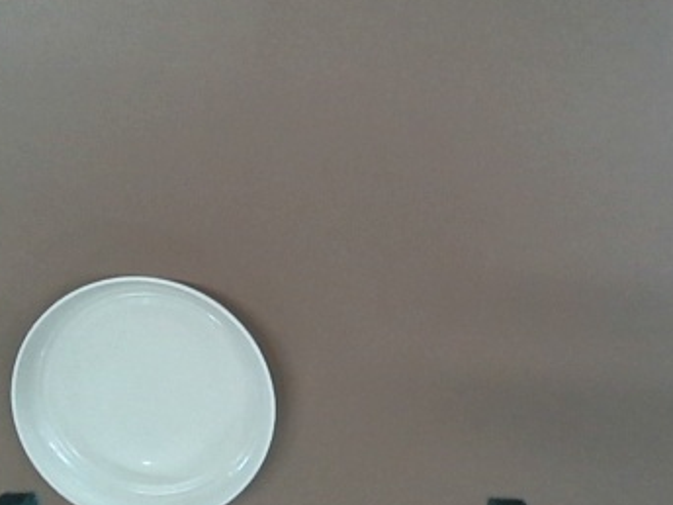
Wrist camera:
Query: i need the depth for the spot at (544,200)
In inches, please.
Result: Around 21.8 inches.
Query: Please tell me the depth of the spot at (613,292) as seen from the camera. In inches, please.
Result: The camera is 22.4 inches from the spot at (613,292).
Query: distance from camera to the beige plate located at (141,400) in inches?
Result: Estimated at 23.0 inches.
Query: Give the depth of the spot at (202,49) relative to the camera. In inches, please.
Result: Close to 21.0 inches.
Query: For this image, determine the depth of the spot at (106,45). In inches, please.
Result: It's 21.0 inches away.
